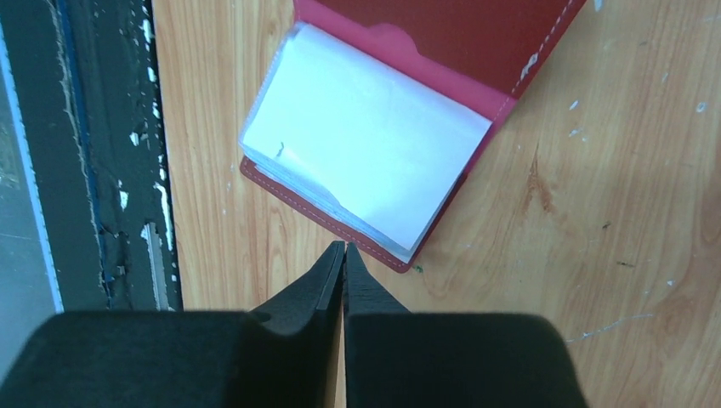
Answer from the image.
The distance from the fingertips to the dark red card holder @ <472, 47> is 8.9 cm.
